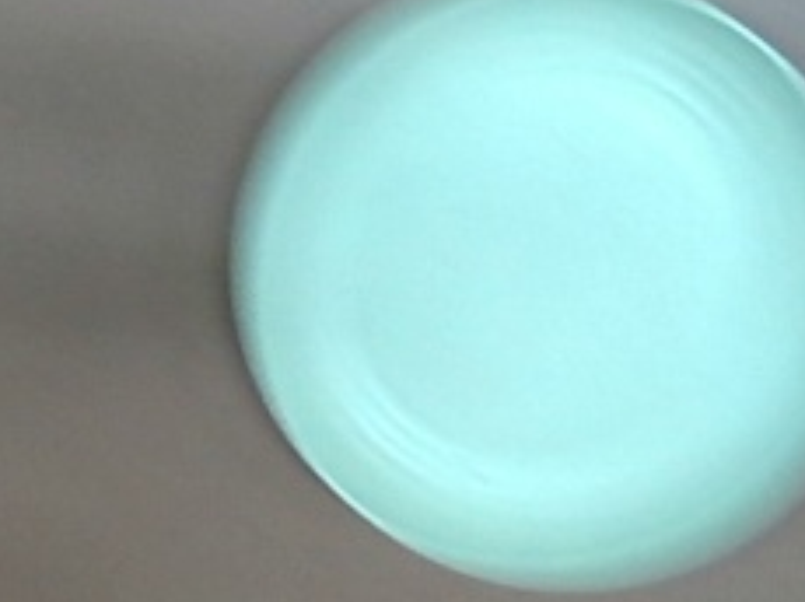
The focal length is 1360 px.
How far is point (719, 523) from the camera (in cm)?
49.3
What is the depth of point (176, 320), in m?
0.52
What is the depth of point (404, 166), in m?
0.50
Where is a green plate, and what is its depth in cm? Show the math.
Position in the image: (565, 253)
Edge pixels: (331, 46), (791, 506)
Span in pixels = √((791 − 331)² + (506 − 46)²) = 651 px
Real span ≈ 24.5 cm
Distance from the camera = focal length × real span ÷ span in pixels = 1360 × 24.5 ÷ 651 = 51.2 cm
